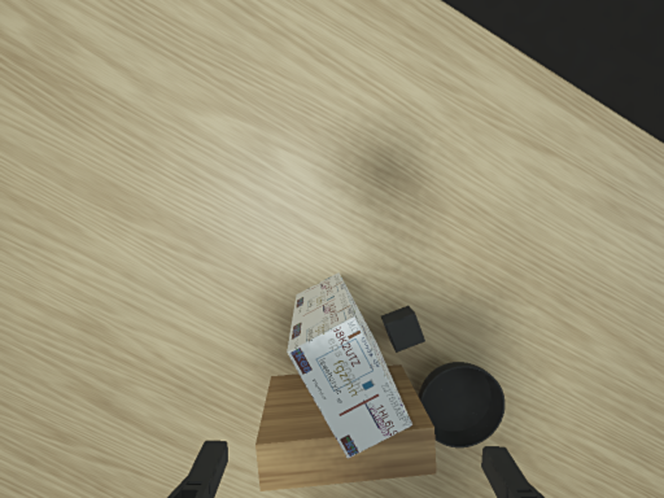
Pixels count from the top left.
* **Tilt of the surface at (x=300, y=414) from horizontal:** 90°
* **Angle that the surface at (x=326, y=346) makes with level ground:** 0°
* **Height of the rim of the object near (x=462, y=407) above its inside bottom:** 18 mm
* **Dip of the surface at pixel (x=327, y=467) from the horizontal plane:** 0°
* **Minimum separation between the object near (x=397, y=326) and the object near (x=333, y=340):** 12 mm
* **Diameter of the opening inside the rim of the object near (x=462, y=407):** 74 mm
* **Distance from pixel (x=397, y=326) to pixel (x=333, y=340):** 133 mm
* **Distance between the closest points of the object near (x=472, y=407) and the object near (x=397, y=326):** 33 mm
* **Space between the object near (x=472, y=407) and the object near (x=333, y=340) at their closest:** 53 mm
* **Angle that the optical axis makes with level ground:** 82°
